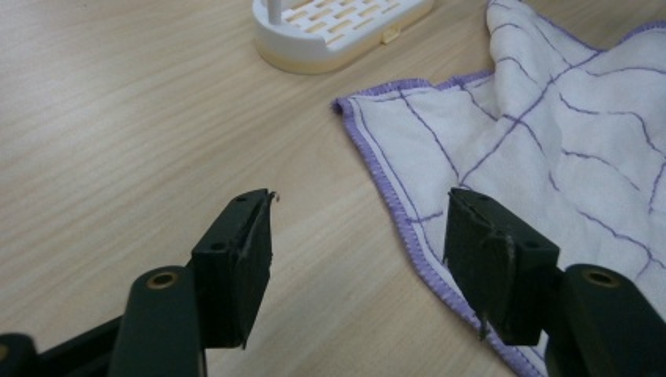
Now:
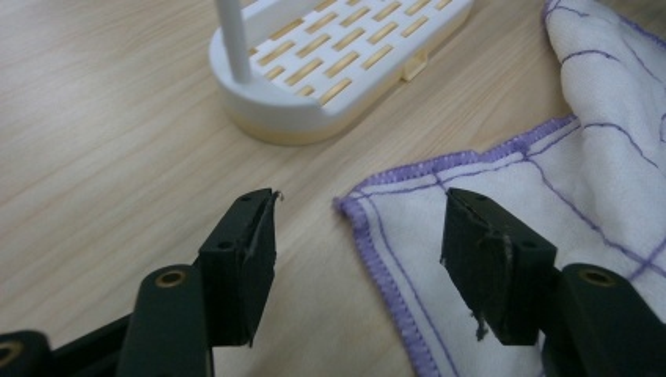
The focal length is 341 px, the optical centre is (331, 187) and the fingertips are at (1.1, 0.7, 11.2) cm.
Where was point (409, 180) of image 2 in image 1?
[382, 94]
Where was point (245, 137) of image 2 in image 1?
[271, 67]
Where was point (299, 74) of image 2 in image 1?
[310, 29]
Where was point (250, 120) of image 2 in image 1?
[276, 51]
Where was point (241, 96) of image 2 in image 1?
[273, 31]
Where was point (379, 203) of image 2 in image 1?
[361, 103]
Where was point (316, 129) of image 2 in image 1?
[321, 61]
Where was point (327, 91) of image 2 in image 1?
[329, 40]
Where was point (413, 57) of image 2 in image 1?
[390, 28]
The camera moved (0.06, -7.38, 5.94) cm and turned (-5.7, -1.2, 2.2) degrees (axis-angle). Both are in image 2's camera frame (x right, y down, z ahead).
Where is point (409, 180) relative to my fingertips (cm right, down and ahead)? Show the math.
In image 1: (382, 94)
Lens distortion: small
Without the rotation = (382, 94) rotated by (5.7, 1.2, -2.2) degrees = (387, 54)
Disparity in y = 54 - 180 = -126 px
Pixels from centre = 54 - 187 = -133 px
Depth = (focal length * move down - pixels from centre * move ahead) / disparity = (341 * (-7.38) - (-133) * 5.94) / (-126) = (-2516.58 - (-790.02)) / (-126) = -1726.56 / (-126) = 13.7 cm
Right of the camera = (x - centre x) * depth / focal length = (409 - 331) * 13.7 / 341 = 3.1 cm
Down from the camera = (y - centre y) * depth / focal length = (180 - 187) * 13.7 / 341 = -0.3 cm
From the fingertips = (right, down, depth) - fingertips = (3.1, -0.3, 13.7) - (1.1, 0.7, 11.2) = (2.0, -1.0, 2.5) cm
Between the fingers? no
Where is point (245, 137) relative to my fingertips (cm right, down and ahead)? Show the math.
In image 1: (271, 67)
Lens distortion: small
Without the rotation = (271, 67) rotated by (5.7, 1.2, -2.2) degrees = (271, 30)
Disparity in y = 30 - 137 = -107 px
Pixels from centre = 30 - 187 = -157 px
Depth = (focal length * move down - pixels from centre * move ahead) / disparity = (341 * (-7.38) - (-157) * 5.94) / (-107) = (-2516.58 - (-932.58)) / (-107) = -1584 / (-107) = 14.8 cm
Right of the camera = (x - centre x) * depth / focal length = (245 - 331) * 14.8 / 341 = -3.7 cm
Down from the camera = (y - centre y) * depth / focal length = (137 - 187) * 14.8 / 341 = -2.2 cm
From the fingertips = (right, down, depth) - fingertips = (-3.7, -2.2, 14.8) - (1.1, 0.7, 11.2) = (-4.8, -2.9, 3.6) cm
Between the fingers? no
